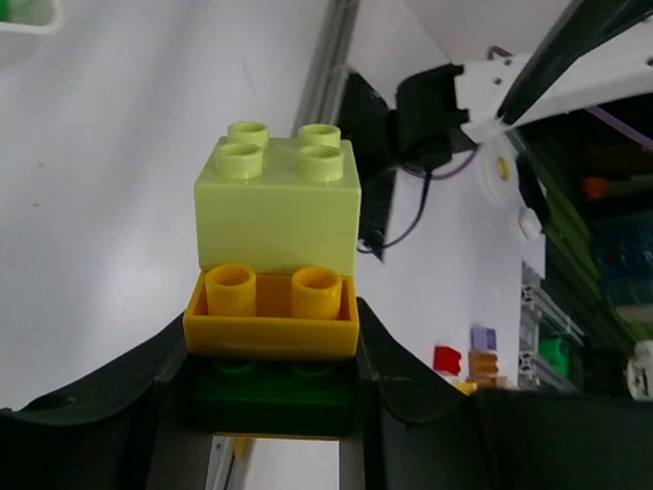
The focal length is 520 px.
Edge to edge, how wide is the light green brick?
32 mm or so.
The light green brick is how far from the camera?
Roughly 102 mm from the viewpoint.
